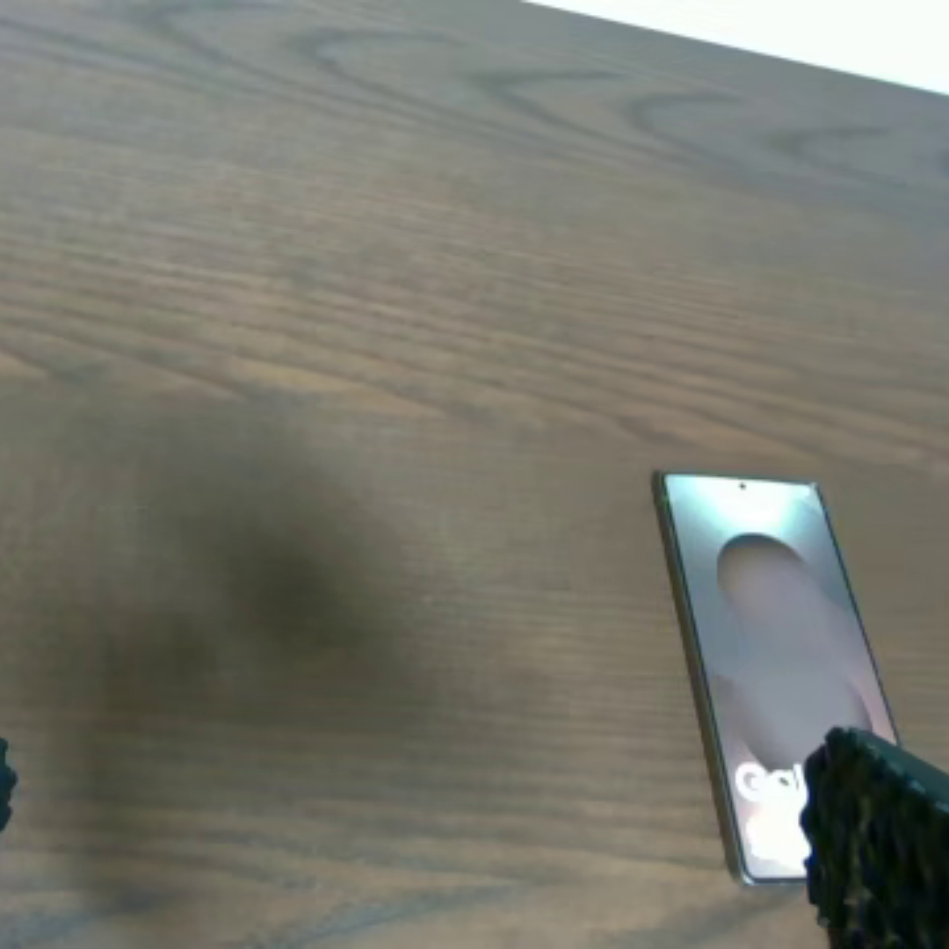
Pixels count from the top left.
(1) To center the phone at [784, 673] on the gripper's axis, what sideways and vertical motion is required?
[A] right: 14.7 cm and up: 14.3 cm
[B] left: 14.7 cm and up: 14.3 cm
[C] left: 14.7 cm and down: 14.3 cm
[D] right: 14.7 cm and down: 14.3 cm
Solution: [D] right: 14.7 cm and down: 14.3 cm
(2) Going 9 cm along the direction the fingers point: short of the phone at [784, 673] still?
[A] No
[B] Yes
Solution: [B] Yes
